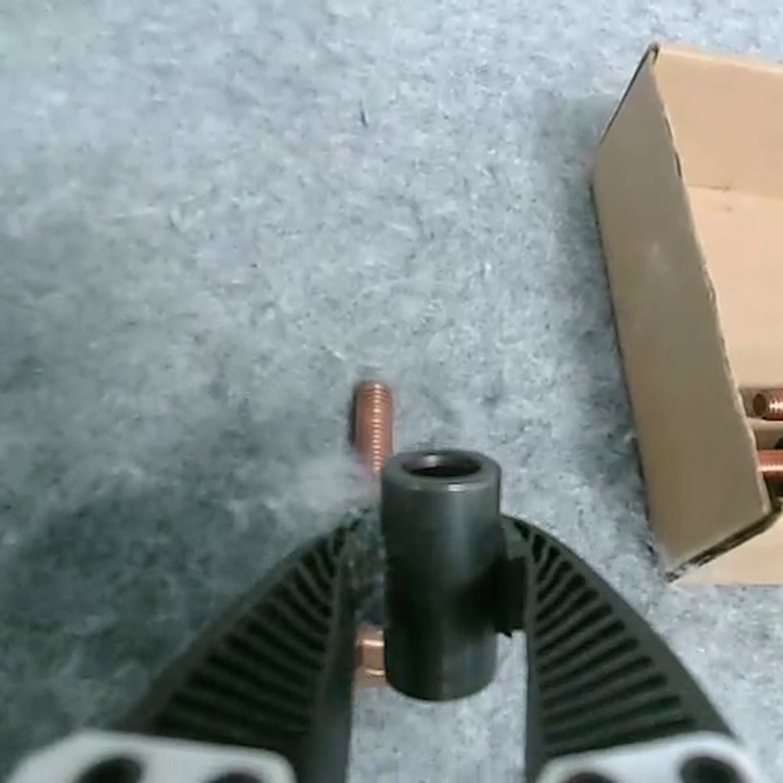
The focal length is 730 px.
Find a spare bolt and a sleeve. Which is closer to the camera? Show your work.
Spare bolt: at (372, 421), depth: about 18.3 cm
Sleeve: at (439, 490), depth: about 10.9 cm
Compare the depths: 10.9 < 18.3
Closer to the camera: sleeve
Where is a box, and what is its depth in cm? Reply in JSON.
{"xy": [658, 327], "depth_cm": 19.6}
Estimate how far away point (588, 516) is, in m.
0.190
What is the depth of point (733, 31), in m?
0.328
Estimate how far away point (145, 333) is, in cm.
18.5
